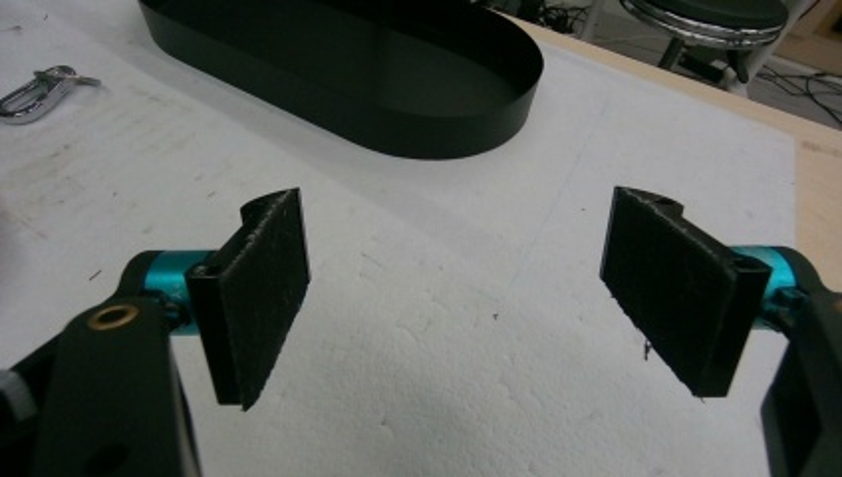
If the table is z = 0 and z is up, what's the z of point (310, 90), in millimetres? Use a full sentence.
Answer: Point (310, 90) is 23 millimetres above the table.
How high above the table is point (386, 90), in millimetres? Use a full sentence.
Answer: Point (386, 90) is 0 millimetres above the table.
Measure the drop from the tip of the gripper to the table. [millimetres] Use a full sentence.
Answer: The fingertips are 70 millimetres off the table.
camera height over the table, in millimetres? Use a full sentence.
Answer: The camera is 159 millimetres above the table.
